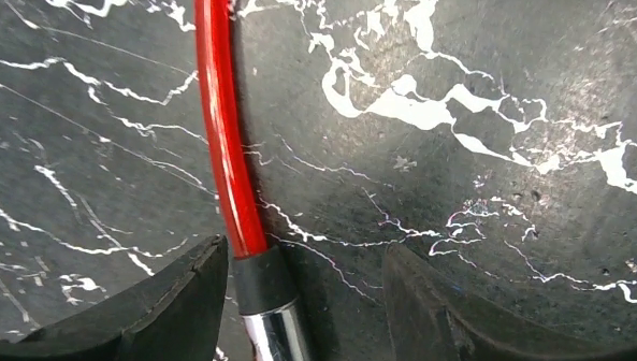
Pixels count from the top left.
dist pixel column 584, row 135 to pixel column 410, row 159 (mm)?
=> 60 mm
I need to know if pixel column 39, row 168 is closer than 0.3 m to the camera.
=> Yes
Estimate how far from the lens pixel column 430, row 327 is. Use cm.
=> 9.0 cm
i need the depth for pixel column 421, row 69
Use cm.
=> 17.4 cm
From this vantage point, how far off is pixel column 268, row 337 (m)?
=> 0.175 m
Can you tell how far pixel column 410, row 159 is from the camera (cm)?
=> 17.7 cm
